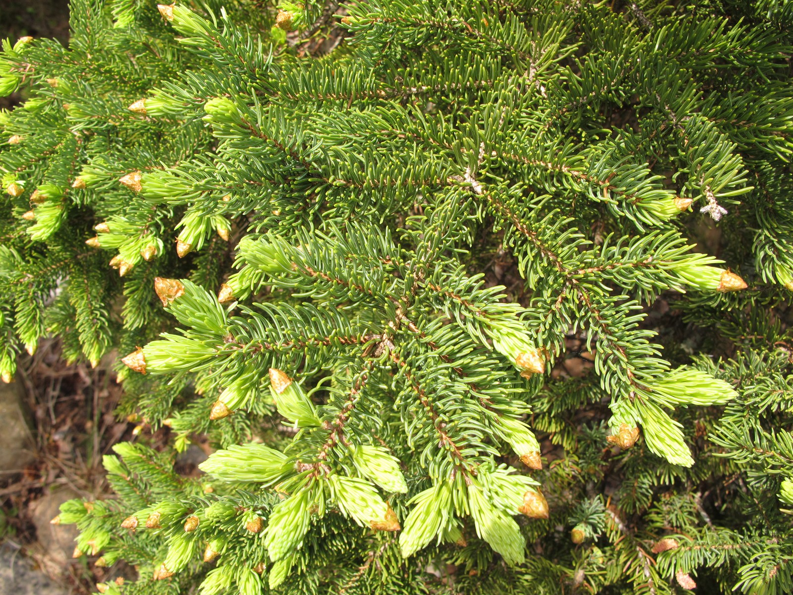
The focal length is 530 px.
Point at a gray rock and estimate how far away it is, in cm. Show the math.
Position in the image: (54, 533)
Edge pixels: (50, 490), (58, 573)
Span in the image = √((58 - 50)² + (573 - 490)²) = 83 px
Physical span ≈ 7.0 cm
Distance = focal length · physical span / span in the image = 530 · 7.0 / 83 = 44.7 cm
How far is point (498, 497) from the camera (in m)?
0.17
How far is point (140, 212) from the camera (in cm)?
22.0
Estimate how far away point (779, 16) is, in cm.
18.3
